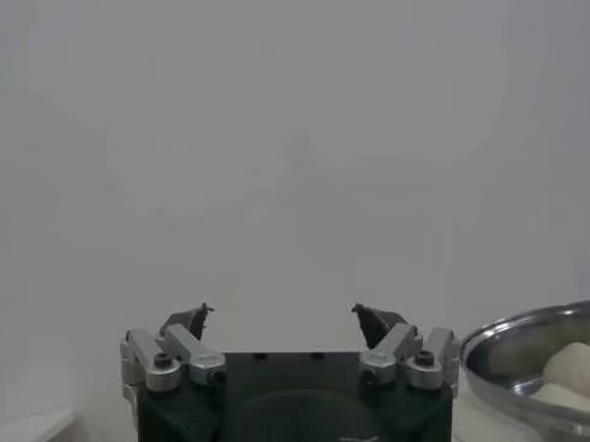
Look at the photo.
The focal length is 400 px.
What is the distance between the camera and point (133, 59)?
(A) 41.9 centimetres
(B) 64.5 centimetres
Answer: B
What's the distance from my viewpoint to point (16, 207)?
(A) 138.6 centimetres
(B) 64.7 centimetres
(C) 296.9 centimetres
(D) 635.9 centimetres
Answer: B
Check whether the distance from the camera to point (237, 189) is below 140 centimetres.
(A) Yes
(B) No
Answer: A
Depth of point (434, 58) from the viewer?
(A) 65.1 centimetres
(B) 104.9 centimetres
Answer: A
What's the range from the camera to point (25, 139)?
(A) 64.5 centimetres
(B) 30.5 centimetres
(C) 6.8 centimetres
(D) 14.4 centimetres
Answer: A
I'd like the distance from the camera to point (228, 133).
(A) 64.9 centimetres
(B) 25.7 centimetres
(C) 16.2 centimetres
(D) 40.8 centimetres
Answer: A
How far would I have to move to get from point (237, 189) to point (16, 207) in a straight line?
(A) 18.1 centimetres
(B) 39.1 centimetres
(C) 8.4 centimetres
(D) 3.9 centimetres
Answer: B
